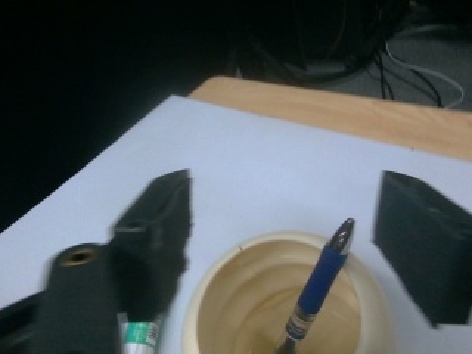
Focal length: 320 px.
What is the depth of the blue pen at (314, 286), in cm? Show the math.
Actual span ≈ 1.1 cm
Opposite edges: (307, 282), (328, 293)
Apparent span = √((328 − 307)² + (293 − 282)²) = 24 px
Distance from the camera = focal length × actual span / apparent span = 320 × 1.1 / 24 = 14.7 cm
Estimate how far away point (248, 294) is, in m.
0.206
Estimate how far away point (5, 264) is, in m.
0.376
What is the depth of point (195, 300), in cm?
16.5
